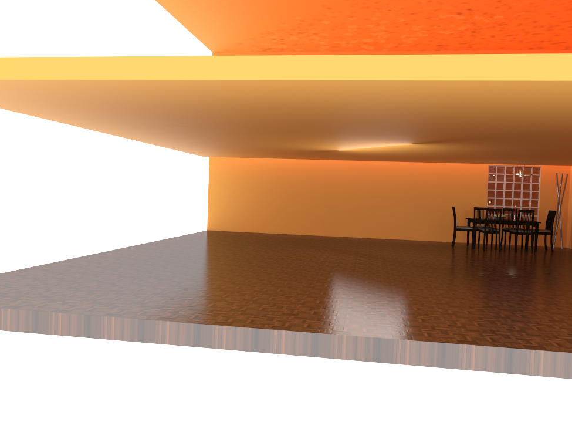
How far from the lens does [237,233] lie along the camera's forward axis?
38.4ft

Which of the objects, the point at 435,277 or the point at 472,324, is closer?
the point at 472,324

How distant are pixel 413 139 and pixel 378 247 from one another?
3.17 m

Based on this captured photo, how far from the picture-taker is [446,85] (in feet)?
11.6

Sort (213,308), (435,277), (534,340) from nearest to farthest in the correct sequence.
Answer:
(534,340), (213,308), (435,277)

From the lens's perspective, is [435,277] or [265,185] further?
[265,185]

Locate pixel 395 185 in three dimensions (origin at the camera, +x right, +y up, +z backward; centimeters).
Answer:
(245, 66, -1167)

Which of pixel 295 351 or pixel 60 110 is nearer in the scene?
pixel 295 351

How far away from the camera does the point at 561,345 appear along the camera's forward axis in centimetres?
347

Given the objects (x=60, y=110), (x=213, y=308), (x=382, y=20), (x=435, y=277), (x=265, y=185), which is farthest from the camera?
(x=265, y=185)

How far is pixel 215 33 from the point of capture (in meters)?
10.7

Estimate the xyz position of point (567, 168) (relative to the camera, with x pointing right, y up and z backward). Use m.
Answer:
(6.01, 0.98, -11.08)

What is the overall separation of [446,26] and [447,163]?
299 cm

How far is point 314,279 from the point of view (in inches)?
229

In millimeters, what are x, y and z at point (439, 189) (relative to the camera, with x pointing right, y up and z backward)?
(3404, 546, -11511)

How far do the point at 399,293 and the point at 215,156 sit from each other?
7.47 meters

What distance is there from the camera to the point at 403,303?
184 inches

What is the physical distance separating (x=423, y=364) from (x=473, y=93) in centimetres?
193

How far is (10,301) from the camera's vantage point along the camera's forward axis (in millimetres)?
4172

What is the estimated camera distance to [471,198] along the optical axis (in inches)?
449

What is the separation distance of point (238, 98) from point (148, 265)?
9.62ft

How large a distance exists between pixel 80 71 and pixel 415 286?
384 centimetres

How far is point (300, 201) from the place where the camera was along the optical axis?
473 inches
